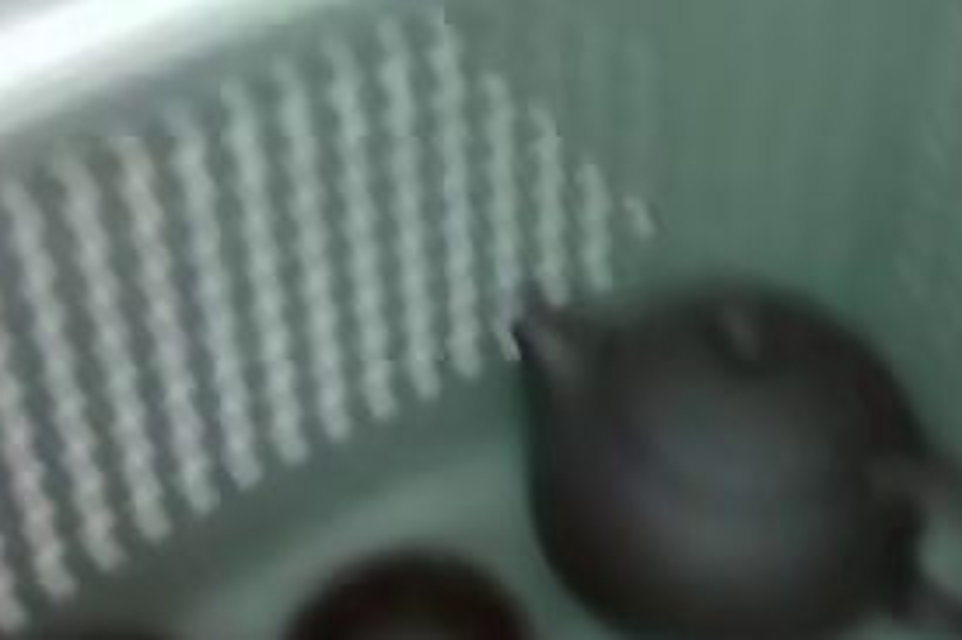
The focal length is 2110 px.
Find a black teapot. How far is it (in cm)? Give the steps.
Position in the image: (743, 470)
Endpoints: (531, 492), (938, 451)
Span in the image = √((938 − 531)² + (492 − 451)²) = 409 px
True span ≈ 8.4 cm
Distance from the camera = focal length × true span ÷ span in the image = 2110 × 8.4 ÷ 409 = 43.3 cm
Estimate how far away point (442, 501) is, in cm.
44.4
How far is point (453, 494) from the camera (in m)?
0.446
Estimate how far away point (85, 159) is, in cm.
35.0
